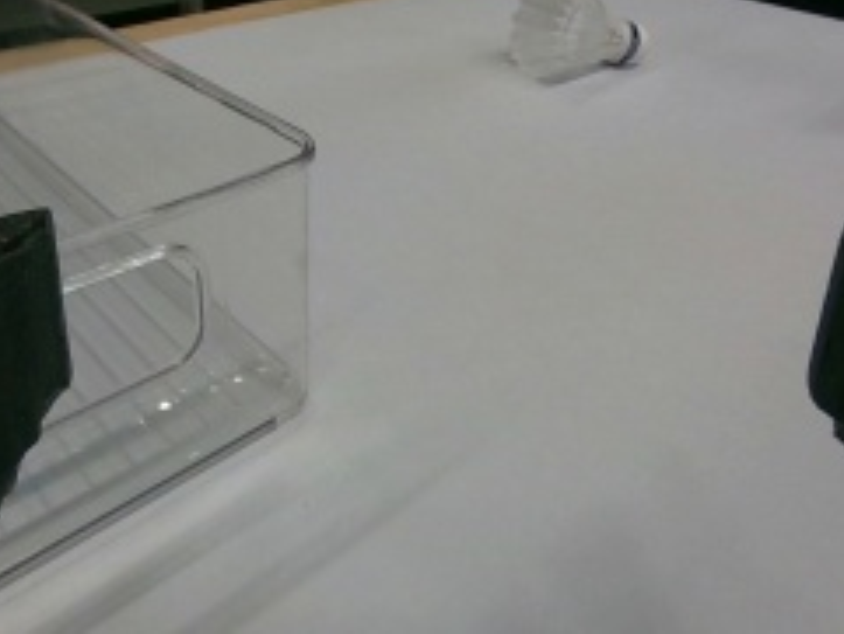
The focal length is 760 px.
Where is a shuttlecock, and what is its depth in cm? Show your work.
Pixel: (572, 40)
Edge pixels: (539, 79), (599, 1)
Size in the image = sqrt((599 - 539)^2 + (79 - 1)^2) = 98 px
True size ≈ 5.4 cm
Depth = focal length * true size / size in the image = 760 * 5.4 / 98 = 41.9 cm
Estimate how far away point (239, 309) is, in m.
0.18
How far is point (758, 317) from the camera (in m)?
0.25
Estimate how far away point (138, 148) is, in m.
0.25
